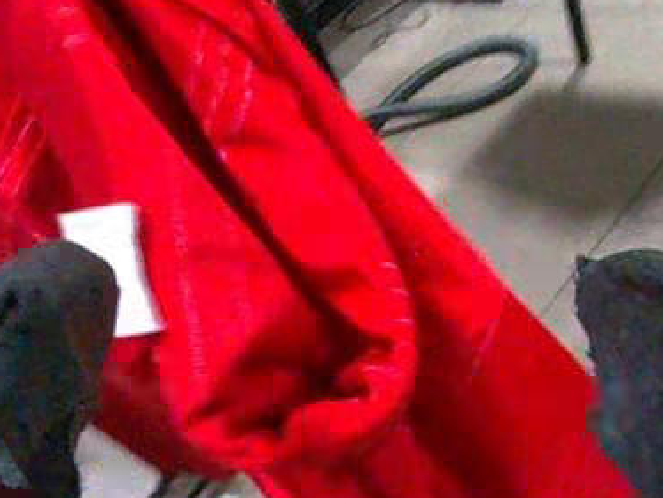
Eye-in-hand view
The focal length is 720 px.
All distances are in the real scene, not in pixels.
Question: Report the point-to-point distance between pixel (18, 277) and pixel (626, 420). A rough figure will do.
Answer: About 8 cm, straight-line.

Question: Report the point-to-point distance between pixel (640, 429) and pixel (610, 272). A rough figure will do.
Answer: About 2 cm, straight-line.

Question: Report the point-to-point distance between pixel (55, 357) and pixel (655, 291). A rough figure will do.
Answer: About 7 cm, straight-line.

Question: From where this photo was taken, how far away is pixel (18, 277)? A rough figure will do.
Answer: About 8 cm from the camera.

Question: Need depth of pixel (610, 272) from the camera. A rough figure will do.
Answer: Roughly 9 cm from the viewpoint.

